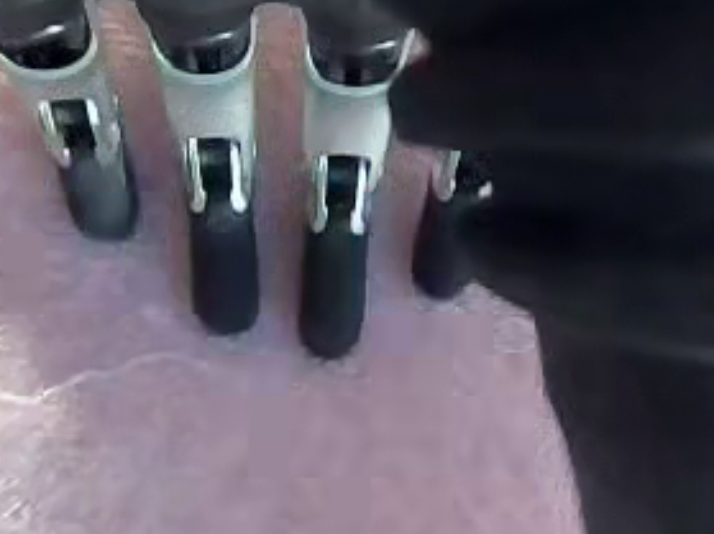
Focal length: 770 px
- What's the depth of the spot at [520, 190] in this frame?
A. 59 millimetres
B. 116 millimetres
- A.
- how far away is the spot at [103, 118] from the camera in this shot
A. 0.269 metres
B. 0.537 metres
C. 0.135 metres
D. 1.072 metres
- C.
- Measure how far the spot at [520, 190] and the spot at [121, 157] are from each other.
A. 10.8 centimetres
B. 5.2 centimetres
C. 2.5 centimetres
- A.
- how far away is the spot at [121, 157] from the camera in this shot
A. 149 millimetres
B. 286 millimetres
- A.
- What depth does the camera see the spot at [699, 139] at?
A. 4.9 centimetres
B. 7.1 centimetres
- A.
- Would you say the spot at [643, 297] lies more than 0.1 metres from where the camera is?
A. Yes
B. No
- B.
